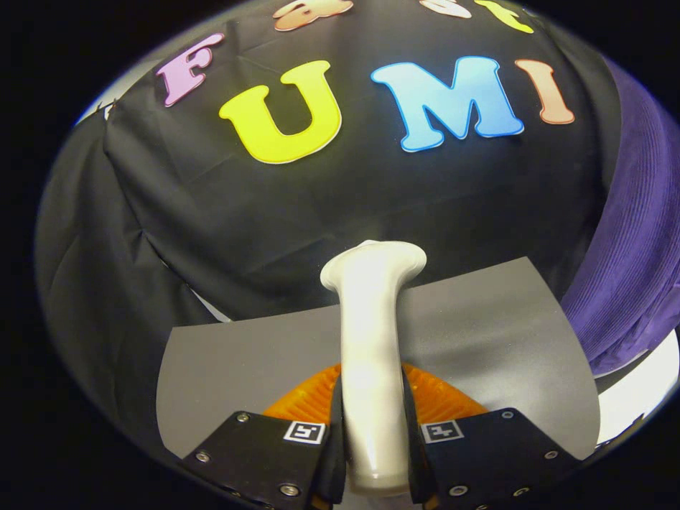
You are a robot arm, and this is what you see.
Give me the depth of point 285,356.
about 0.209m
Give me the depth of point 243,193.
about 0.599m
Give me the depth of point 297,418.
about 0.076m
